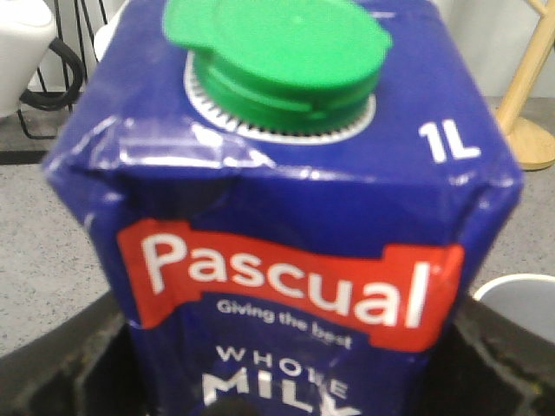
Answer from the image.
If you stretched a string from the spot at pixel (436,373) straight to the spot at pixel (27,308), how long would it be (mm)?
263 mm

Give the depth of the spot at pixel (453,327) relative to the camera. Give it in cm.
7.6 cm

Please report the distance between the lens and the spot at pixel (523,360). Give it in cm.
6.6 cm

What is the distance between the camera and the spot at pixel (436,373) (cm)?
8.2 cm

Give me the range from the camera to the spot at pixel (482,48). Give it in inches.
22.5 in

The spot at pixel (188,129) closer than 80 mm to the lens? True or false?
true

